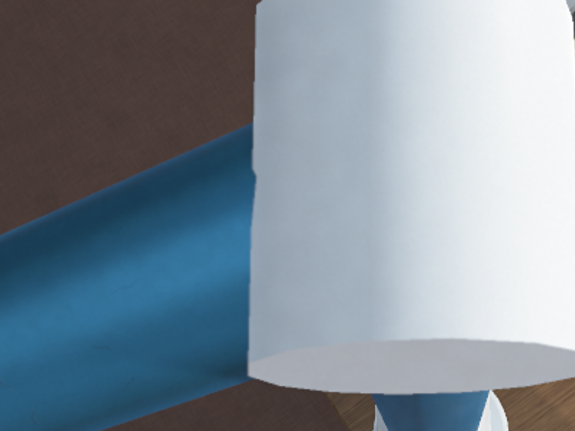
Range to point (162, 42)? [cm] Just the number. -> 195.0
How far away from the viewer does point (485, 230) sit? [cm] Just the number. -> 23.2
Is point (283, 397) or is point (297, 109) the farther one from the camera? -> point (283, 397)
Camera-to-point (244, 2) range? [cm] Just the number. -> 194.2
At what distance from the camera does point (445, 107) appear? [cm] Just the number. -> 23.8
camera to point (267, 198) distance pls
[cm] Just the number. -> 25.7
Distance of point (267, 198) relative to point (162, 42)? [cm] Just the number. -> 173.4
